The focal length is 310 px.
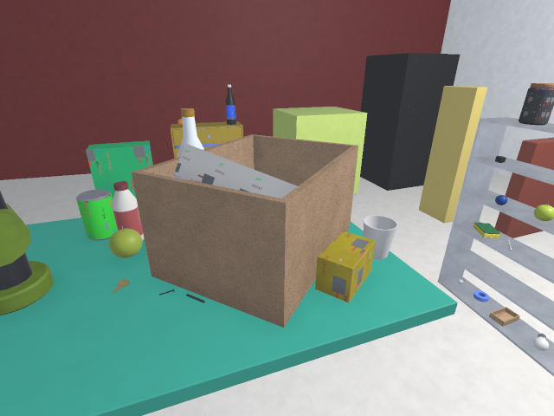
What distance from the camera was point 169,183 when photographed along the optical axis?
1.662 ft

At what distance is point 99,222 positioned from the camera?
2.432ft

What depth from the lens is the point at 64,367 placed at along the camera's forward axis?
17.13 inches

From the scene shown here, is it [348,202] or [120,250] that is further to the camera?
[348,202]

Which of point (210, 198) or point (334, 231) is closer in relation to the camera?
point (210, 198)

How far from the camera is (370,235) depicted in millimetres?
670

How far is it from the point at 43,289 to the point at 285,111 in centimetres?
231.1

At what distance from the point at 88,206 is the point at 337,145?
0.604 m

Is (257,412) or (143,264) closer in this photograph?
(143,264)

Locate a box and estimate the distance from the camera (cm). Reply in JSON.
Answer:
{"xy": [344, 265], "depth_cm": 53.7}

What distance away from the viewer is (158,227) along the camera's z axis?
1.841ft

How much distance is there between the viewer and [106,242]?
75.4cm

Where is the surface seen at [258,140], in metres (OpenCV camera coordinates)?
(-0.051, -0.184, 0.849)

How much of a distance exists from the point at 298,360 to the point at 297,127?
208.6cm

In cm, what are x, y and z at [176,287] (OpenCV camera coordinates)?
(-19.5, 15.3, 59.8)

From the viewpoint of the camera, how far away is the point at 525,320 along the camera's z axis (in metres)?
1.396

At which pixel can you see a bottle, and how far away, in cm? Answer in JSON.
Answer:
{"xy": [125, 209], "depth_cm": 70.7}

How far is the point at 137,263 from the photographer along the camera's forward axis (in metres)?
0.670

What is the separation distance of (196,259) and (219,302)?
8.8 centimetres

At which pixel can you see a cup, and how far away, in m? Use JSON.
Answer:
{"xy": [380, 235], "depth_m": 0.656}

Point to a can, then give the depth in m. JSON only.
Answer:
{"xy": [97, 213], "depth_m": 0.733}
